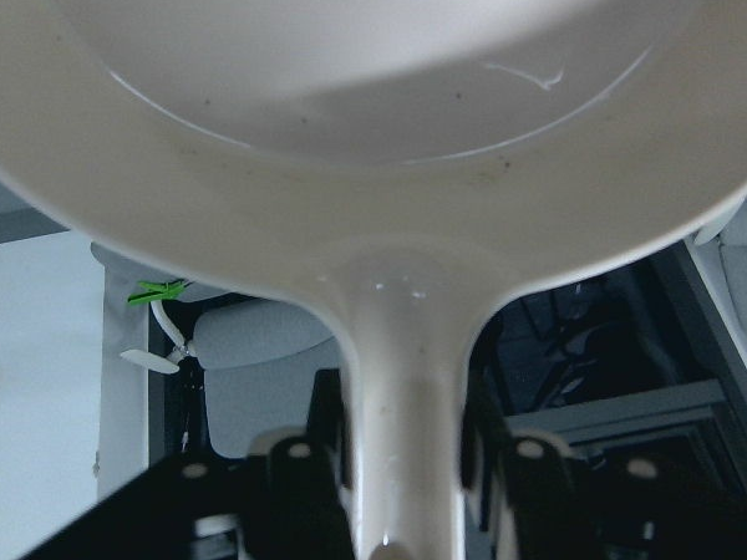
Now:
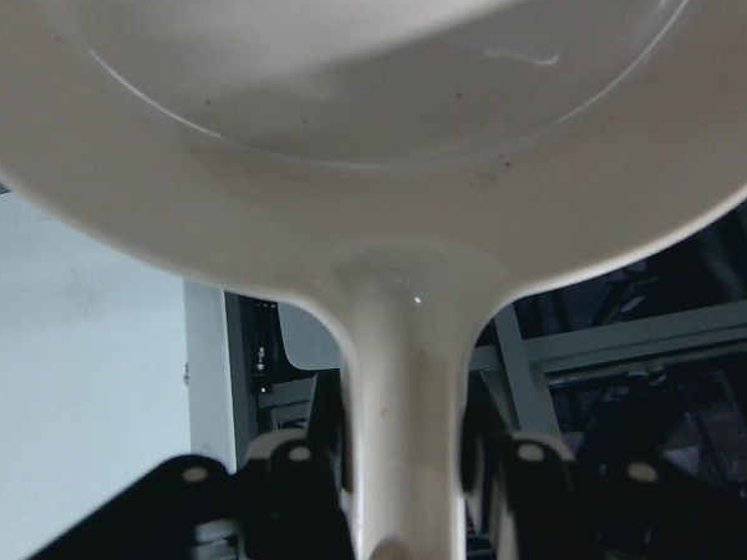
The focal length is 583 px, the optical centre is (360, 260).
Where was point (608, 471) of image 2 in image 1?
on the gripper
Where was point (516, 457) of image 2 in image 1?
on the gripper
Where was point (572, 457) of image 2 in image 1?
on the gripper
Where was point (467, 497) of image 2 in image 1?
moved
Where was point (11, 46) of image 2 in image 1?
out of view
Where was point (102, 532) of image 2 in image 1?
on the gripper
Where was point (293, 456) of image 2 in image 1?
on the gripper
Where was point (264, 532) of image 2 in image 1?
on the gripper
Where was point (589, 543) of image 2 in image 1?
on the gripper
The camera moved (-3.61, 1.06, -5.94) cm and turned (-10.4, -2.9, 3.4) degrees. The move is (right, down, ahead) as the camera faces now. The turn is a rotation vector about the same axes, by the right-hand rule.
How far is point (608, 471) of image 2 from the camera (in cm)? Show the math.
Same point in image 1: it moves with the camera, so can't triangulate
Depth ≈ 10.6 cm
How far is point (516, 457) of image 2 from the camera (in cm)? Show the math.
Same point in image 1: it moves with the camera, so can't triangulate
Depth ≈ 10.8 cm
